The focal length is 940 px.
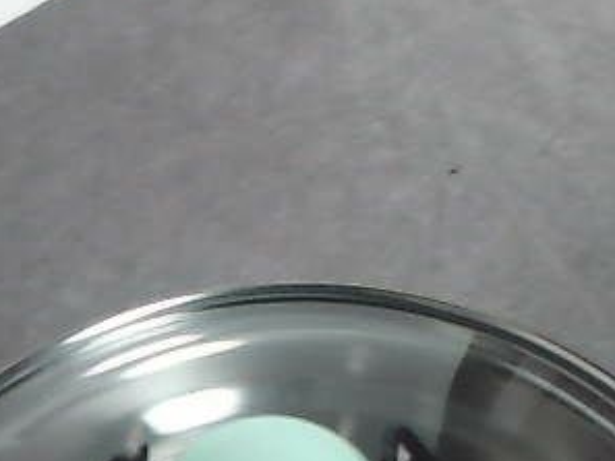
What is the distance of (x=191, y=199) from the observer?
44.7 centimetres

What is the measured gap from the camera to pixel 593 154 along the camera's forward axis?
0.467 metres

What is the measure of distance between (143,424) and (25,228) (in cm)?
26.4

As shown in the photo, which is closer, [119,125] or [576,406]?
[576,406]

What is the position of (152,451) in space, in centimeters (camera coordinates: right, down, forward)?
(-3.0, 4.3, 18.3)

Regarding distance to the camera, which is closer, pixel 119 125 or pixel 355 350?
pixel 355 350

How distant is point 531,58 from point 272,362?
377 millimetres

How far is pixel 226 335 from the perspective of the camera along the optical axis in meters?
0.199

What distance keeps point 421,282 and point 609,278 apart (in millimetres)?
80

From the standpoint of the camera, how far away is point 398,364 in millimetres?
197

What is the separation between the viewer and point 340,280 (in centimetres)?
40.8

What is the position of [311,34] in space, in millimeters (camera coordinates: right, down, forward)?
(2, -115, 551)

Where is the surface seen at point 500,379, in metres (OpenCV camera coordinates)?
(0.039, 0.030, 0.192)

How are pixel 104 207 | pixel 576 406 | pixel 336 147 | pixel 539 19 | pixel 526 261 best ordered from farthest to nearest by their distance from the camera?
pixel 539 19, pixel 336 147, pixel 104 207, pixel 526 261, pixel 576 406

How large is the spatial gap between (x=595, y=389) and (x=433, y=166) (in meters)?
0.286

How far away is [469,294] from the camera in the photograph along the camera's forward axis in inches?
15.81

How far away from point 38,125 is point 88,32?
0.091 metres

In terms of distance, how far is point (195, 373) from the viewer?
0.196 meters

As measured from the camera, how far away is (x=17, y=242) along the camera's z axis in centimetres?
42.6

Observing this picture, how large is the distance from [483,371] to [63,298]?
0.251 m

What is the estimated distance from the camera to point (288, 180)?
17.95 inches

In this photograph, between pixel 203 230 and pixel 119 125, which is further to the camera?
pixel 119 125

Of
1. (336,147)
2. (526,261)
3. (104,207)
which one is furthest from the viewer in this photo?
(336,147)
